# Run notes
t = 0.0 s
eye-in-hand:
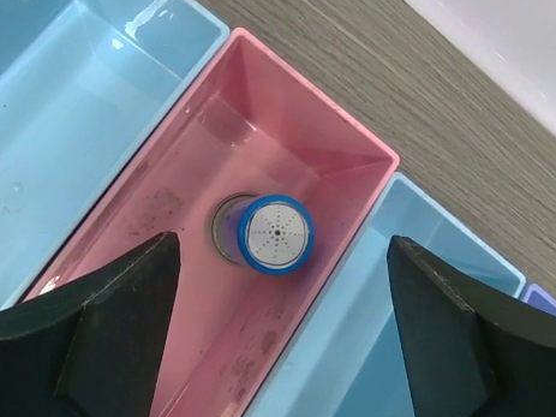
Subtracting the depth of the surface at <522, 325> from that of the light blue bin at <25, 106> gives 12.0 centimeters.
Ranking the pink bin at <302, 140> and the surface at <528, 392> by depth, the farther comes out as the pink bin at <302, 140>.
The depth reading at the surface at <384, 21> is 25.1 centimeters.
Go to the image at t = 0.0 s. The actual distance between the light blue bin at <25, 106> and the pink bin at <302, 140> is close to 11.7 centimeters.
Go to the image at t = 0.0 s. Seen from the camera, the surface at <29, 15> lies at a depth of 18.2 centimeters.
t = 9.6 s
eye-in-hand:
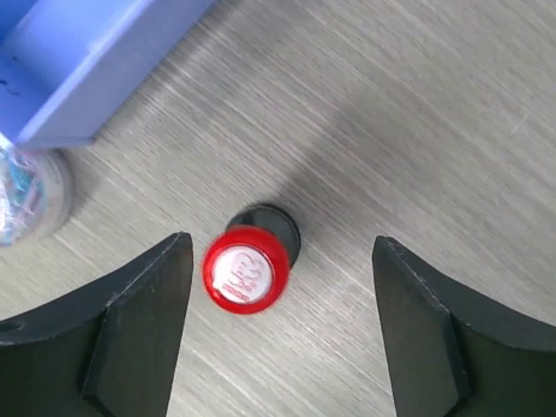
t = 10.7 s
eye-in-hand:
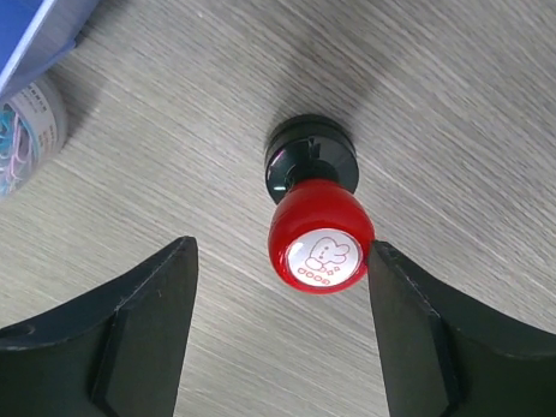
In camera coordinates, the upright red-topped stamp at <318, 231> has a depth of 14.8 centimeters.
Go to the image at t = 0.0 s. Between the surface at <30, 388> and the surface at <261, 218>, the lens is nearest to the surface at <30, 388>.
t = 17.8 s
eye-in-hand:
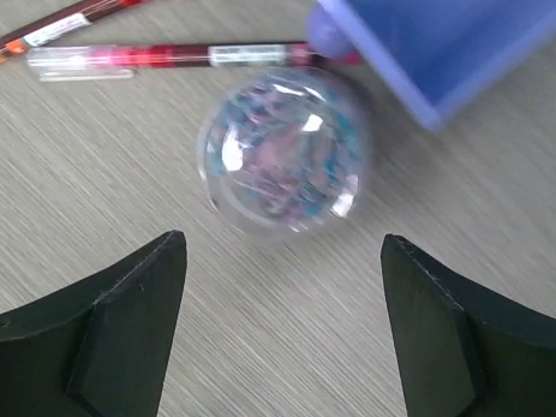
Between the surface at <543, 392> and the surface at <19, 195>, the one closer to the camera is the surface at <543, 392>.
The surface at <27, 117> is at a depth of 22.3 centimeters.
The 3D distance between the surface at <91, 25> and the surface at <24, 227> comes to 10.9 centimeters.
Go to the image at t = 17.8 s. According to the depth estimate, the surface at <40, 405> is 6.8 centimeters from the camera.
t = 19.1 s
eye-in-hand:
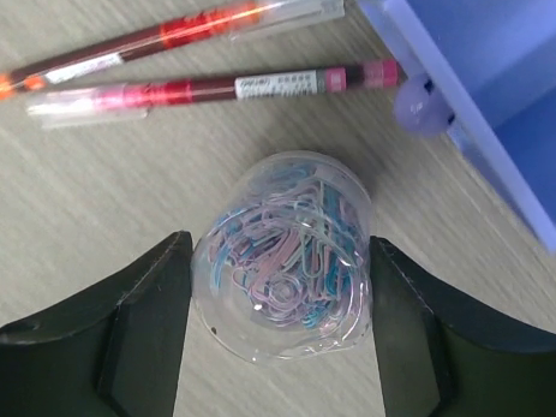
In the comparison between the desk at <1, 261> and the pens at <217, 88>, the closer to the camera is the pens.
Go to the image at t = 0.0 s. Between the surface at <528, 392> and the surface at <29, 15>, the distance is 20.4 centimeters.
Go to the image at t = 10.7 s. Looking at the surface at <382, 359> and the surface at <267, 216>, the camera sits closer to the surface at <382, 359>.
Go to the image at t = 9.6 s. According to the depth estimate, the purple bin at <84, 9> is 24.9 centimeters from the camera.
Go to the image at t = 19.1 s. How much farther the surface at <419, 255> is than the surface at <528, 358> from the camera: 15.5 centimeters.
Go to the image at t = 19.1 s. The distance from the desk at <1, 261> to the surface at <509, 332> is 22.5 centimeters.
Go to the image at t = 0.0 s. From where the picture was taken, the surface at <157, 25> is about 17.7 centimeters away.
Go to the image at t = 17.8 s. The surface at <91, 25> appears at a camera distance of 20.3 centimeters.
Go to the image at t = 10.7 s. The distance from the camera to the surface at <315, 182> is 17.1 centimeters.
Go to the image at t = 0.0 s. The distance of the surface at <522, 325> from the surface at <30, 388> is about 7.6 centimeters.
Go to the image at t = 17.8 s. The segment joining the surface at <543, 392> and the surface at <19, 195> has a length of 24.4 centimeters.
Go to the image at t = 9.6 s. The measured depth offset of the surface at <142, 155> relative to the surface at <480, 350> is 19.6 centimeters.
